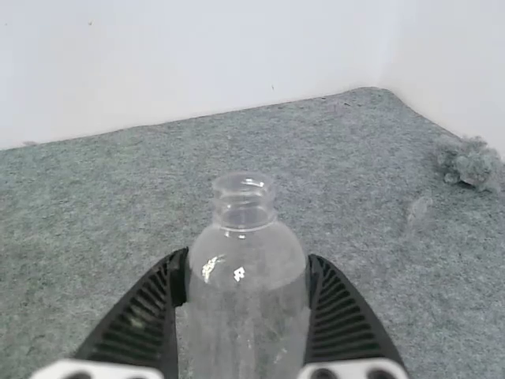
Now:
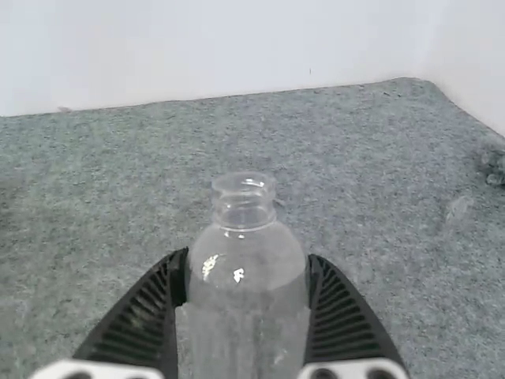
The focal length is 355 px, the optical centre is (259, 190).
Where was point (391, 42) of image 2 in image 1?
[347, 55]
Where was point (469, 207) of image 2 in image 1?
[429, 206]
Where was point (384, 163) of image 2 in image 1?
[348, 171]
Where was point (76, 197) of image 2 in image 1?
[45, 230]
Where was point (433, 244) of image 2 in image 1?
[398, 245]
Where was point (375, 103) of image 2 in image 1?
[337, 114]
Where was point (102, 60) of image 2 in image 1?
[65, 92]
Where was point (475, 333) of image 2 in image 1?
[441, 327]
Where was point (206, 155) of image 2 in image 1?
[175, 177]
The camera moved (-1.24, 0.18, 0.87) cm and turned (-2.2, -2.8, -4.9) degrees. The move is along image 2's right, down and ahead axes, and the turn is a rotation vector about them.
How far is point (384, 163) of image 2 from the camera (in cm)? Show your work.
Match in image 1: (348, 171)
Lens distortion: small
With the camera's turn undone = (348, 171) rotated by (2.2, 2.8, 4.9) degrees = (369, 166)
Shift in x = 369 − 384 = -15 px
Pixels from centre = 369 − 259 = 110 px
Depth = (focal length × move right − pixels from centre × move ahead) ÷ shift = (355 × (-1.24) − 110 × 0.87) ÷ (-15) = (-440.2 − 95.7) ÷ (-15) = -535.9 ÷ (-15) = 35.7 cm
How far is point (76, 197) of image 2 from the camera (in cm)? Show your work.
Match in image 1: (45, 230)
Lens distortion: small
With the camera's turn undone = (45, 230) rotated by (2.2, 2.8, 4.9) degrees = (67, 198)
Shift in x = 67 − 76 = -9 px, too small to triangulate
Depth ≈ 31.1 cm
